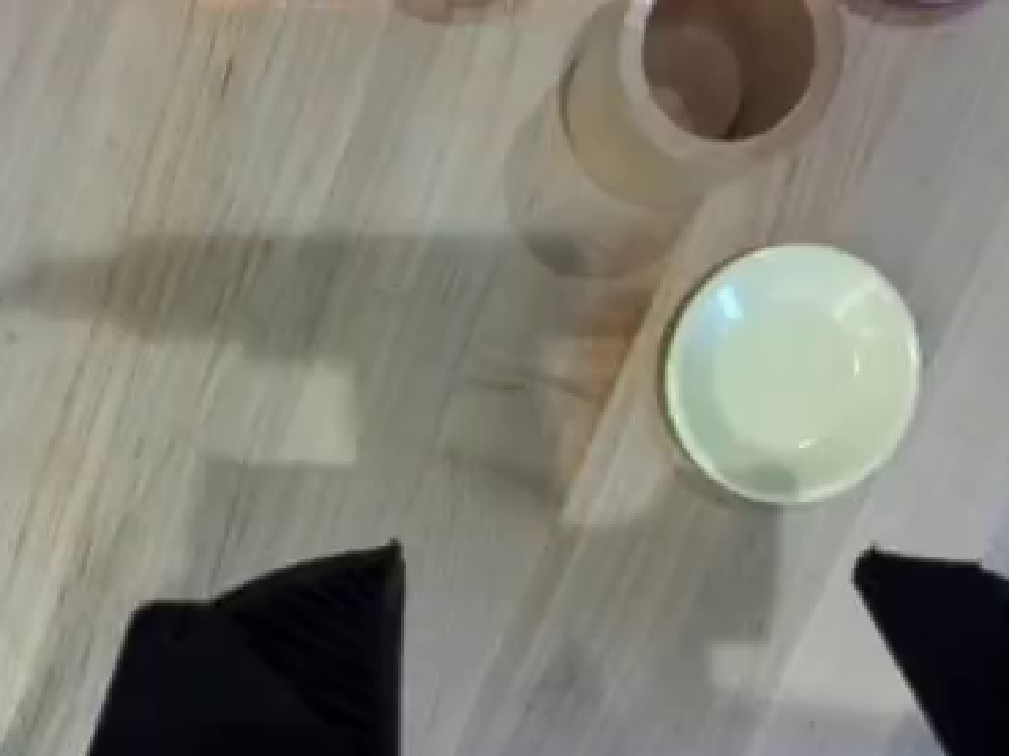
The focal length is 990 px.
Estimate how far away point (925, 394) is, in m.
0.320
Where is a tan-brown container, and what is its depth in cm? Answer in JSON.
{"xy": [691, 99], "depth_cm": 30.0}
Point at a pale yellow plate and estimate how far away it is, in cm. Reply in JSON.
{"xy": [797, 375], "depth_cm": 31.3}
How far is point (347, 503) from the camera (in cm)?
31.5
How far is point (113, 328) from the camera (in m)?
0.304
